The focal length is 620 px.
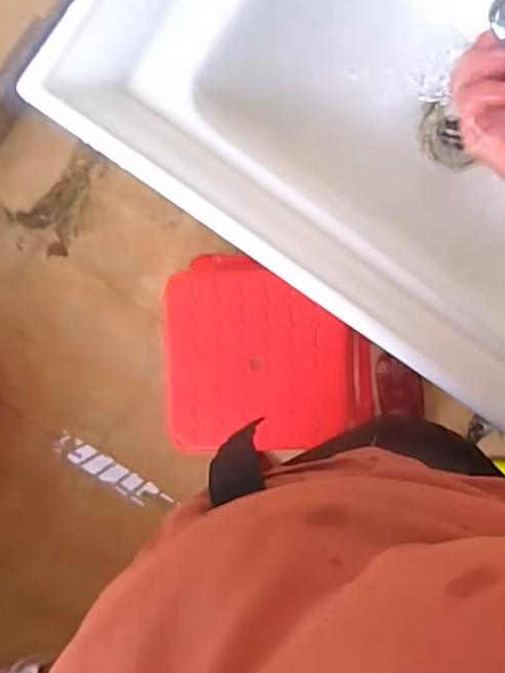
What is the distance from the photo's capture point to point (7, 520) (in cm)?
131.5

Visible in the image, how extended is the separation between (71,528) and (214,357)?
0.61 meters

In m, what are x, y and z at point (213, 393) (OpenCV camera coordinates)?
(-0.042, 0.083, 0.918)

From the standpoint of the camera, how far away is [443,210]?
0.56m

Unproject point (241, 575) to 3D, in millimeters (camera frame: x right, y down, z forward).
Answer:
(-1, 93, 247)

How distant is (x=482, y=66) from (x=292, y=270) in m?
0.18

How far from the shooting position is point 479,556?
18.0cm

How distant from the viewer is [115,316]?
4.266 ft

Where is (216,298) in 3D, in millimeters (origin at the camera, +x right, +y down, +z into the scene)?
(-37, -51, 913)

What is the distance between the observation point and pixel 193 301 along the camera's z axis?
0.91m

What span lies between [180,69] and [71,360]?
0.92 metres

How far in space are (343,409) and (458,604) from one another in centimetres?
72.7

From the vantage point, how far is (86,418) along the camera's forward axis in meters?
1.32

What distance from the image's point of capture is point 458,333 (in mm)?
442

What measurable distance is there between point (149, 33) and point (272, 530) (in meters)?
0.36

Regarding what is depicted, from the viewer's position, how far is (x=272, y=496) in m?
0.30

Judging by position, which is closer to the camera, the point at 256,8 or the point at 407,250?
the point at 256,8

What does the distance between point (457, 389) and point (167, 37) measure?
0.32 m

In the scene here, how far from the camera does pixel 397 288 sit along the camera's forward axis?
1.504 ft
